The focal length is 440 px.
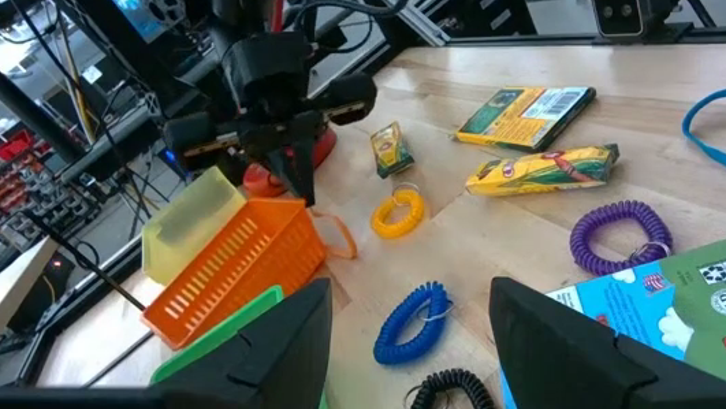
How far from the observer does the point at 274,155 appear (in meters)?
0.39

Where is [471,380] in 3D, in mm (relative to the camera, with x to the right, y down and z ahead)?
(55, 89, 220)

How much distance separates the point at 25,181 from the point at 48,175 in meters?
0.26

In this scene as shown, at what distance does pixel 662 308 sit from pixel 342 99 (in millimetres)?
304

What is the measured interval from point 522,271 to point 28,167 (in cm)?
609.1

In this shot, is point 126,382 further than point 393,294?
Yes

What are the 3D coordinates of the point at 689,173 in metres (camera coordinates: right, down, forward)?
(0.185, -0.018, 0.245)

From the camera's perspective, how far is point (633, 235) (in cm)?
23.5

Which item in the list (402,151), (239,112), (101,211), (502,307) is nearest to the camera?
(502,307)

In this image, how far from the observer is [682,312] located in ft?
0.55

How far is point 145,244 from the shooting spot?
1.784 ft

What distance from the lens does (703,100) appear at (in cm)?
26.6

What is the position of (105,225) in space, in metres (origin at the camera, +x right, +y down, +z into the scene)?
(-2.730, 0.219, 4.739)

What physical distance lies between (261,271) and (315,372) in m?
0.29

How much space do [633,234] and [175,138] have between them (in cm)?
33.0

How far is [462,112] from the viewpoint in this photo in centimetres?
45.9

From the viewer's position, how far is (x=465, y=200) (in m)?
0.34

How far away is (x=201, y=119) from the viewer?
14.51 inches

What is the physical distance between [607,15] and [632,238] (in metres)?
0.23

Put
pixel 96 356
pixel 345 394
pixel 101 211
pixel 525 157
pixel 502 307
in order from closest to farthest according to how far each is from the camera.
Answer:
1. pixel 502 307
2. pixel 345 394
3. pixel 525 157
4. pixel 96 356
5. pixel 101 211

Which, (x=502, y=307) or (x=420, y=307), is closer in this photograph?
(x=502, y=307)

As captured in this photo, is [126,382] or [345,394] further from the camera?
[126,382]

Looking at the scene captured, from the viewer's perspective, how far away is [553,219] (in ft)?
0.91
